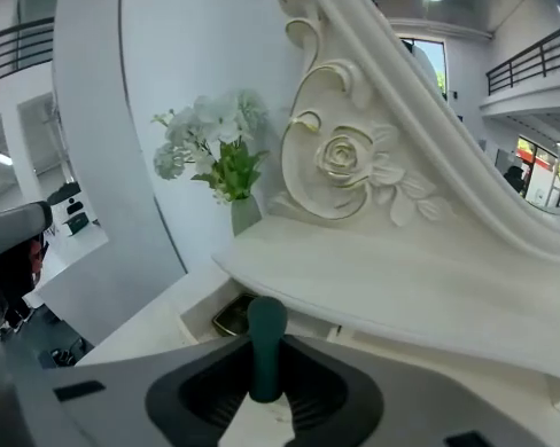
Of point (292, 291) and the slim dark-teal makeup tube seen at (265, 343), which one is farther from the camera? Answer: Point (292, 291)
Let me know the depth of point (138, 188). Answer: 22.5 in
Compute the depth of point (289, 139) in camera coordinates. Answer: 8.4 in
